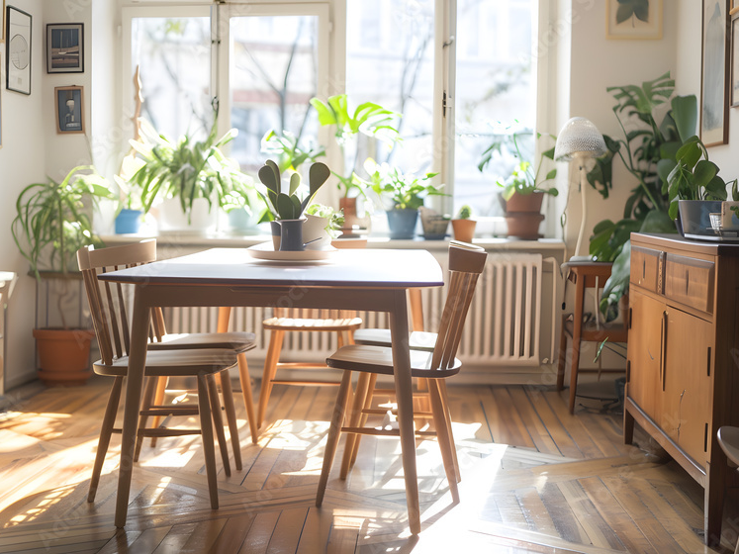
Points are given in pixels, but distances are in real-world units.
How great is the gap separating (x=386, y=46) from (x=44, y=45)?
1965 mm

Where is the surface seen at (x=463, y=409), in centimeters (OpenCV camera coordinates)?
(46, 65, 370)

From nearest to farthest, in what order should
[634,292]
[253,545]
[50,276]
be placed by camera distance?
1. [253,545]
2. [634,292]
3. [50,276]

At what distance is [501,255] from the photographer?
4.09 metres

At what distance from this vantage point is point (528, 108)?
4354 millimetres

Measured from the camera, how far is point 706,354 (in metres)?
2.20

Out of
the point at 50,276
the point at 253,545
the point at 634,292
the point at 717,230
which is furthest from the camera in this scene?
the point at 50,276

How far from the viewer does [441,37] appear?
432 cm

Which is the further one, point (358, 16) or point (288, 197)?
point (358, 16)

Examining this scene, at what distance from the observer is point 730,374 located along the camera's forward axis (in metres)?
2.14

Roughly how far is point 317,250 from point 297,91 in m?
2.07

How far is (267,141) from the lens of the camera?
4.23 meters

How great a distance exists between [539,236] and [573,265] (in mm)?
769

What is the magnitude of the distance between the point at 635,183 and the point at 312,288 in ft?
8.28

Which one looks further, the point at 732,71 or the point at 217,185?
the point at 217,185

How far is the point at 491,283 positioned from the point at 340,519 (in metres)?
2.06

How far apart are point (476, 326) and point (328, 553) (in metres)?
2.21

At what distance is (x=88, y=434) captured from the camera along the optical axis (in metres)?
3.13

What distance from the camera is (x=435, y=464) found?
2.83 m

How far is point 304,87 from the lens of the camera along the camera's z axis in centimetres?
440

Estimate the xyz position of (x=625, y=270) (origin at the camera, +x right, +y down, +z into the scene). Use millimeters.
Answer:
(1098, -28, 3243)

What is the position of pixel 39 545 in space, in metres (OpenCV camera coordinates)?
(-0.92, 0.75, 2.06)

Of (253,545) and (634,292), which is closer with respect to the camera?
(253,545)
